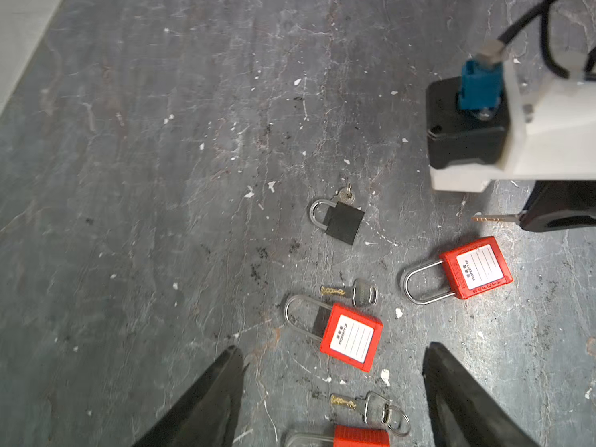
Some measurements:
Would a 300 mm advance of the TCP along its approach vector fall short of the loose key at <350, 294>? Nope.
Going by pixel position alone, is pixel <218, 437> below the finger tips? Yep.
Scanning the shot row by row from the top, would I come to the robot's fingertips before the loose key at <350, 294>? Nope.
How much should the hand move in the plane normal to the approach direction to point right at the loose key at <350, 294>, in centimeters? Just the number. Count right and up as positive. +1.9, -9.1
